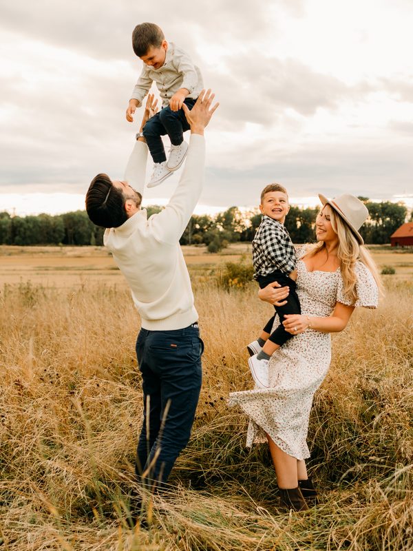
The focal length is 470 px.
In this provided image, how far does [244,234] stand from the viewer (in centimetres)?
2397

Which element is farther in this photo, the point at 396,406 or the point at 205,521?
the point at 396,406

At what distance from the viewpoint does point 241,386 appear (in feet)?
14.4

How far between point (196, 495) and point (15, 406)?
184 centimetres

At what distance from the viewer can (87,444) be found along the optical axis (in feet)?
12.0

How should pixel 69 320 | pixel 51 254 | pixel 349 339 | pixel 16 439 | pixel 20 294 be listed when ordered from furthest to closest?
pixel 51 254, pixel 20 294, pixel 69 320, pixel 349 339, pixel 16 439

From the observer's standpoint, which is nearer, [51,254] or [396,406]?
[396,406]

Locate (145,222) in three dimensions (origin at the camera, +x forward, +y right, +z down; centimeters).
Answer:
(250, -33, -28)

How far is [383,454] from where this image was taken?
3.38 m

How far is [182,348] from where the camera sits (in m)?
2.59

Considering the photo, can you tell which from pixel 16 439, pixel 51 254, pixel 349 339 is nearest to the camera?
pixel 16 439

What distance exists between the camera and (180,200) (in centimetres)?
248

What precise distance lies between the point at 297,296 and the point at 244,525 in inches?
53.3

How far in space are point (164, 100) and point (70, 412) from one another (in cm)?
272

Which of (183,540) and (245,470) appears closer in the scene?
(183,540)

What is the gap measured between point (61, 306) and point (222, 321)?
10.1 feet

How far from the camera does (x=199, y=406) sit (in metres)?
4.06

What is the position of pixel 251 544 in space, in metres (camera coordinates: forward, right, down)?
(2.32, 0.22, 1.34)

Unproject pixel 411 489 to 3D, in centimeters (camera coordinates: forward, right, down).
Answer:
(280, 123, 128)

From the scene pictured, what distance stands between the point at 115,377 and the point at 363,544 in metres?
3.09

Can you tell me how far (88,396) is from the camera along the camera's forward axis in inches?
173

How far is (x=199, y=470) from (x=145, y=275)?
1721 millimetres

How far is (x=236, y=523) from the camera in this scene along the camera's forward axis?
2521 mm
